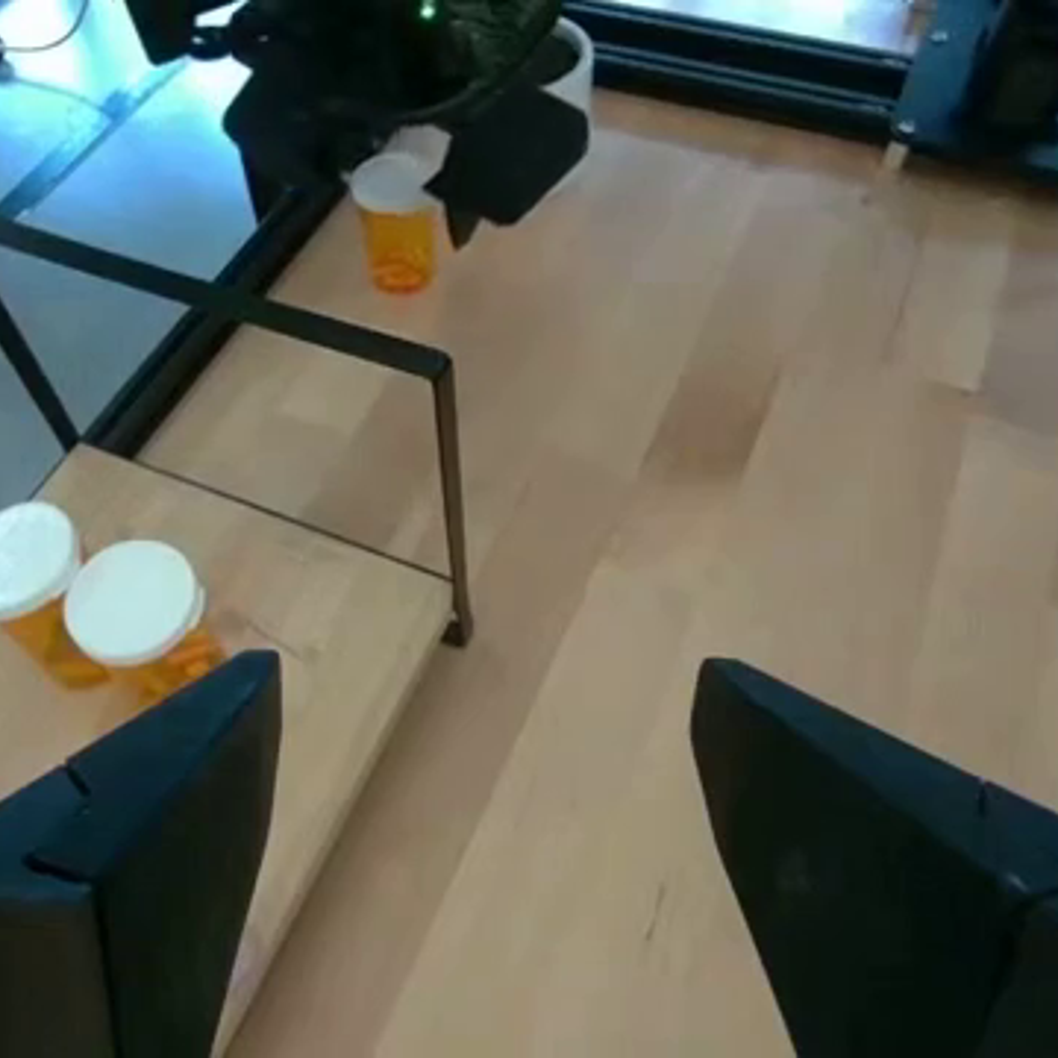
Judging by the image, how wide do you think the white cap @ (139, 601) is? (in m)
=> 0.046 meters
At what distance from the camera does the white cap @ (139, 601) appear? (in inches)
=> 12.6 inches
